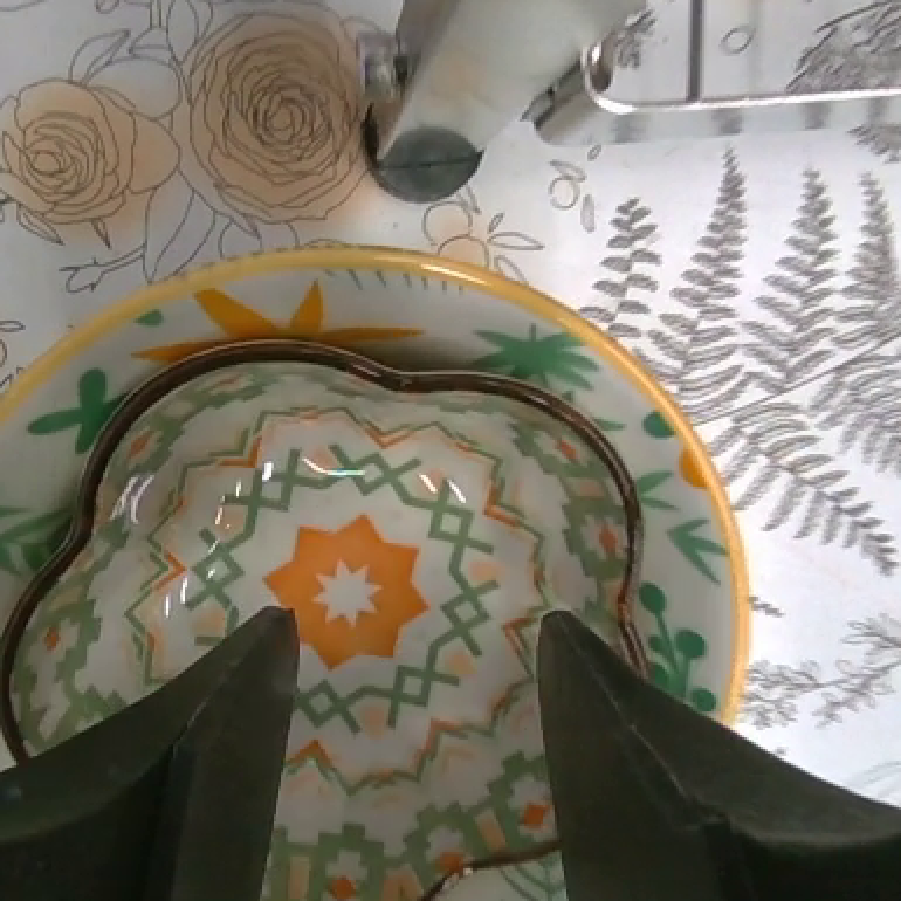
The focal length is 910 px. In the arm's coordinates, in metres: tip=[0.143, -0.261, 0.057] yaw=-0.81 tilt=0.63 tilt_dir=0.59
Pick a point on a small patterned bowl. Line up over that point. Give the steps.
Small patterned bowl: pixel (422, 511)
Where the gripper would land: (400, 592)
Offset right in the picture ≈ 0.004 m
Offset up in the picture ≈ 0.016 m
Picture right, in the arm's axes = (cos(yaw), sin(yaw)) = (cos(-0.81), sin(-0.81)) = (0.689, -0.724)
Picture up, in the arm's axes = (-sin(yaw), cos(yaw)) = (0.724, 0.689)
Move = offset right · picture right + offset up · picture up = 0.004 · (0.689, -0.724) + 0.016 · (0.724, 0.689) = (0.014, 0.008) m
Goal = tip + move = (0.143, -0.261) + (0.014, 0.008) = (0.157, -0.253) m
Distance to move = √(0.014² + 0.008²) = 0.016 m
Lined up before moving (within 0.02 m)? 0.016 < 0.02, so yes
